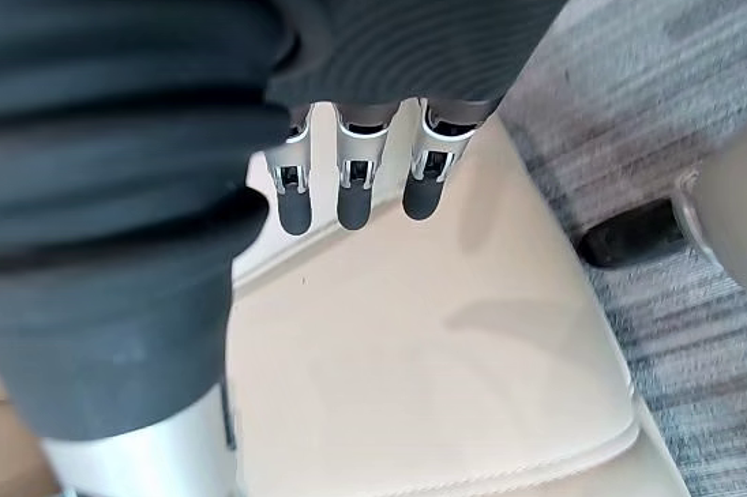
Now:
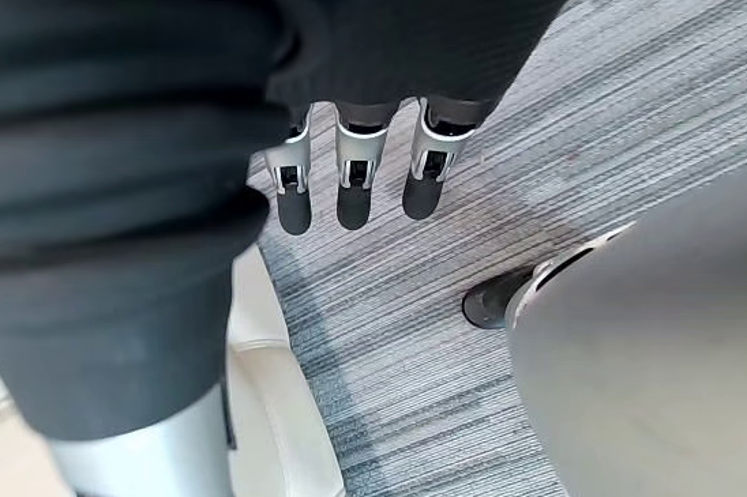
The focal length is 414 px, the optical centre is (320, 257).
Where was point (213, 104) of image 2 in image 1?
on the gripper
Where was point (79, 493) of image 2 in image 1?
on the gripper
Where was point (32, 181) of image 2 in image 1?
on the gripper
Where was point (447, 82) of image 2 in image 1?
on the gripper
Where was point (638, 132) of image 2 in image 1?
out of view
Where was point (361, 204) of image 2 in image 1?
on the gripper
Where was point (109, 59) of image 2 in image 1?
on the gripper
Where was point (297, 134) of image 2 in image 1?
on the gripper
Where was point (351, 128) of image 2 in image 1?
on the gripper
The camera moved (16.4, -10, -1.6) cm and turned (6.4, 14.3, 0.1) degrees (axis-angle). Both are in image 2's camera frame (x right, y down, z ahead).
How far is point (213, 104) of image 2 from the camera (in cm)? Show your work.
Match in image 1: it moves with the camera, so can't triangulate
Depth by eye ≈ 5.1 cm
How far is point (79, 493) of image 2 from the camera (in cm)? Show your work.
Match in image 1: it moves with the camera, so can't triangulate
Depth by eye ≈ 6.3 cm
